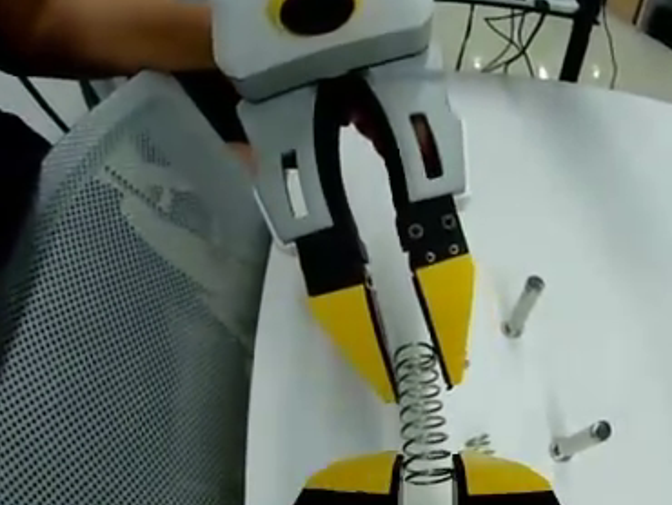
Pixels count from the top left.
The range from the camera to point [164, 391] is 22.5 cm.
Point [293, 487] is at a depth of 20.1 cm.
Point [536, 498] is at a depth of 6.5 cm.
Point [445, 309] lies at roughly 13.0 cm from the camera.
